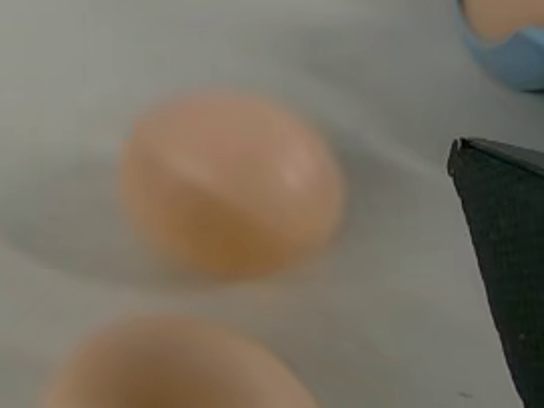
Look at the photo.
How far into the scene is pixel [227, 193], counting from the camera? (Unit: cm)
around 15.8cm
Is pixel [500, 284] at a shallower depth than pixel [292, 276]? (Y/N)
Y
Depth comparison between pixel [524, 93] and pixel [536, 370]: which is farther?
pixel [524, 93]
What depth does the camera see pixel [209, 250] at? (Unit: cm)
around 16.1cm
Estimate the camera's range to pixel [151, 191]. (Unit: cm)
around 16.1cm
